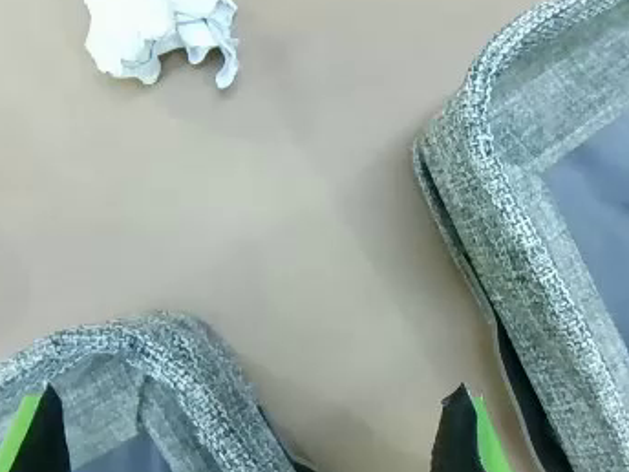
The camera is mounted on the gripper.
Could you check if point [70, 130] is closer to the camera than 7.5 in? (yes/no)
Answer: No
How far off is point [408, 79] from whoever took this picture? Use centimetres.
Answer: 24.8 cm
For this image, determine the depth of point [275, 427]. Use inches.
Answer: 9.1 in
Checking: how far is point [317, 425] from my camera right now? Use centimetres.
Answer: 23.3 cm
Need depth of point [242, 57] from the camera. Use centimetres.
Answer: 24.9 cm
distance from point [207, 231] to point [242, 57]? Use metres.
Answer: 0.068 m
